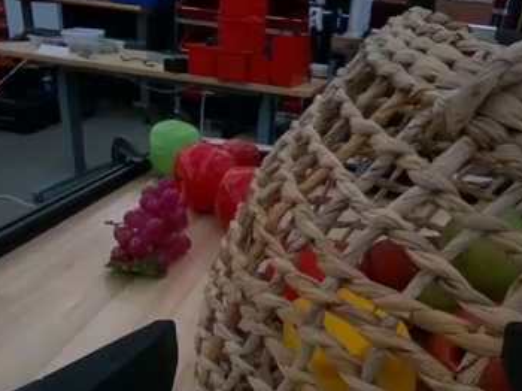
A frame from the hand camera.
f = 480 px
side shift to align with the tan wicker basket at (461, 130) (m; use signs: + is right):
0.04
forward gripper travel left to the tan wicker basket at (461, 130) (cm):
5
